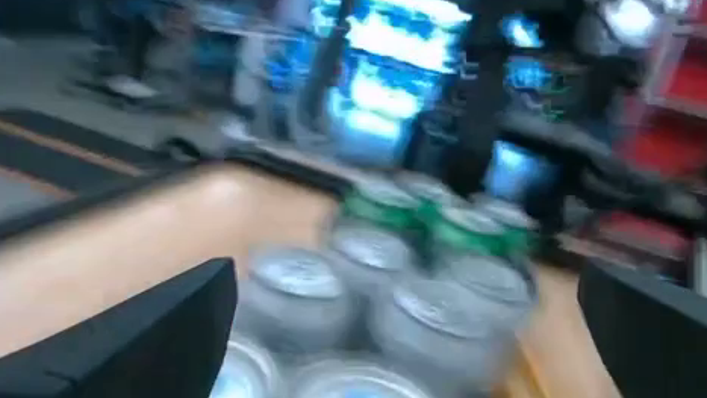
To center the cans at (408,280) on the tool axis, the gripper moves 1.0 centimeters to the right and 9.3 centimeters down.
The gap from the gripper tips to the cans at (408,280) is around 18.7 centimeters.
